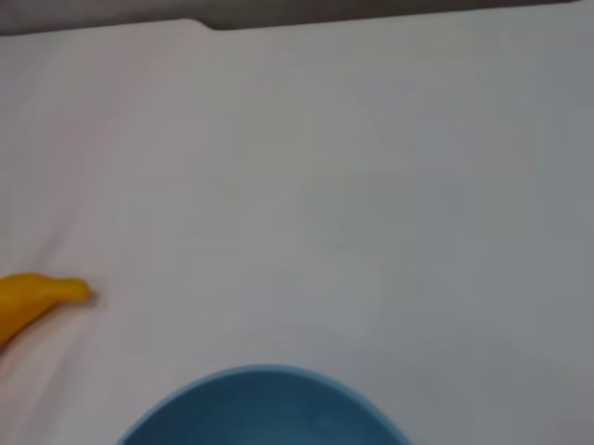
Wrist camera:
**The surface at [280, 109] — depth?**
43.8 cm

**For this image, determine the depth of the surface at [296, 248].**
35.8 cm

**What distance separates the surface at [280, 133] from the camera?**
42.4 cm

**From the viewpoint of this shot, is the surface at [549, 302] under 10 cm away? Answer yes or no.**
No

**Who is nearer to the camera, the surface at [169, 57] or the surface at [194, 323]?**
The surface at [194, 323]

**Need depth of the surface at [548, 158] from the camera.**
34.6 cm

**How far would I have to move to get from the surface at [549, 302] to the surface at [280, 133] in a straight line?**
22.3 cm

